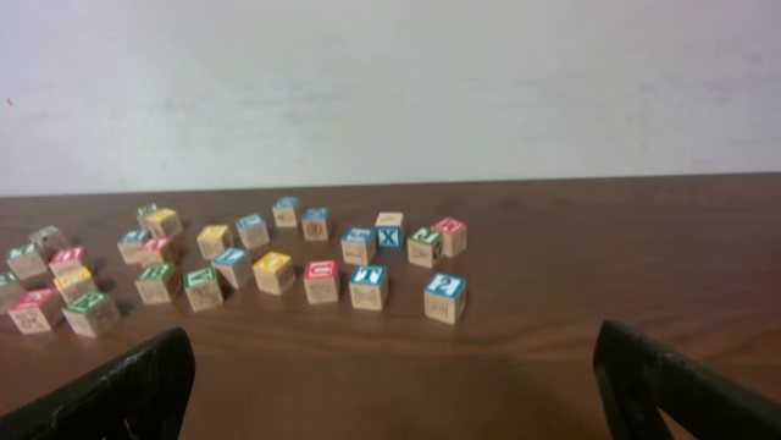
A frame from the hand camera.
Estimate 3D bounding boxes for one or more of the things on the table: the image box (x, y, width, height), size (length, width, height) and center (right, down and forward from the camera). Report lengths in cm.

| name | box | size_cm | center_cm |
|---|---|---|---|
| wooden alphabet block | [425, 273, 41, 51] | [3.2, 2.7, 3.2] | [5.1, 7.4, 36.2] |

